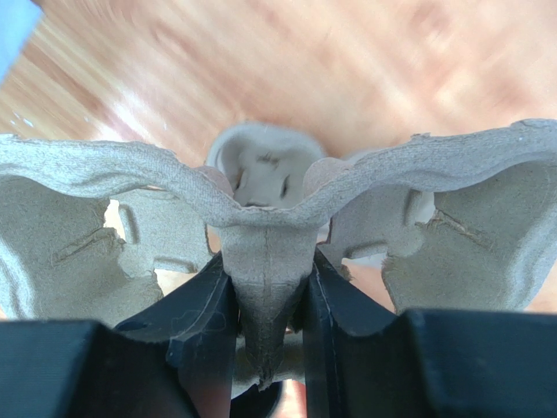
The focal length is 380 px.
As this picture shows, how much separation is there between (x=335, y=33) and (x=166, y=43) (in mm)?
164

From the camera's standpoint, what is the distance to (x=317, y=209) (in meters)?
0.10

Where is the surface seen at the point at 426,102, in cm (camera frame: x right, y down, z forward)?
(15.3, -11.1, 39.1)

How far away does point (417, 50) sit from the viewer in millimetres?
380

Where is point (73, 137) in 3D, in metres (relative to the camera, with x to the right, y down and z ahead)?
(-0.200, -0.069, 0.357)

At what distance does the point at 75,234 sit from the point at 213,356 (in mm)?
91

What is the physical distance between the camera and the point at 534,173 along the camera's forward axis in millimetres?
119

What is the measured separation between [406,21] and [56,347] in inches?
16.61

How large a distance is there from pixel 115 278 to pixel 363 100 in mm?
308

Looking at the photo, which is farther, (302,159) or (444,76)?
(444,76)

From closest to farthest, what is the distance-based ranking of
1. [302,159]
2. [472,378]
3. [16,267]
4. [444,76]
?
[472,378], [16,267], [302,159], [444,76]

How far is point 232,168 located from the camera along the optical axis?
0.34 metres

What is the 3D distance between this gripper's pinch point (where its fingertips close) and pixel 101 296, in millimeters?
71

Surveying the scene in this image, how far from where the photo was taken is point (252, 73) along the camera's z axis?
365 mm

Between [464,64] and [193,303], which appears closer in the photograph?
[193,303]

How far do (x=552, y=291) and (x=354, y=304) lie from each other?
484 mm

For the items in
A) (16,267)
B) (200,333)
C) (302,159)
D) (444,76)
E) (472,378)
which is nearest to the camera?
(472,378)

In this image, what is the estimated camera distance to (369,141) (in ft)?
1.28

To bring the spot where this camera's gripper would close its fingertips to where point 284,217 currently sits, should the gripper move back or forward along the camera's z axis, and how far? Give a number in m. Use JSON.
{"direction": "back", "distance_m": 0.053}

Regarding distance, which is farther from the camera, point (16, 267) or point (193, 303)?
point (16, 267)

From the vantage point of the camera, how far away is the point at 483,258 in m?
0.14

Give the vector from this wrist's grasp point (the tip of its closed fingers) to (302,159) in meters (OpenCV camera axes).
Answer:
(0.027, -0.062, 0.200)

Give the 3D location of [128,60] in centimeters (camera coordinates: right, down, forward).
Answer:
(-14.3, -14.2, 35.0)

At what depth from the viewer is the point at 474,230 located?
0.14 metres

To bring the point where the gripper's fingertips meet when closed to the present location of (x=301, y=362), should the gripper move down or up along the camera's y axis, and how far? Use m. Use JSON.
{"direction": "down", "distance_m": 0.034}

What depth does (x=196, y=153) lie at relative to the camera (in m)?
0.37
